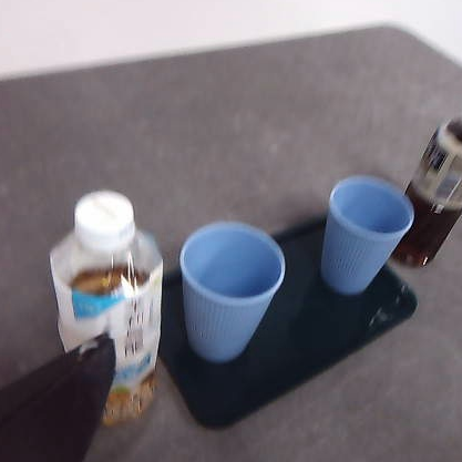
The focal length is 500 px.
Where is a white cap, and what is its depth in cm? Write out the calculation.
Position in the image: (103, 212)
Opposite edges: (104, 191), (104, 252)
Size in pixels = 252 - 191 = 61 px
Actual size ~ 3.5 cm
Distance = focal length * actual size / size in pixels = 500 * 3.5 / 61 = 28.7 cm
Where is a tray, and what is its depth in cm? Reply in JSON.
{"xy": [312, 326], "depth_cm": 50.9}
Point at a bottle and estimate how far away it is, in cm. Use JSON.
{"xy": [461, 152], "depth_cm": 50.2}
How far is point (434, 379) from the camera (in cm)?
50.1
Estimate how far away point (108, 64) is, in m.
0.778
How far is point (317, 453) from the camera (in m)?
0.423
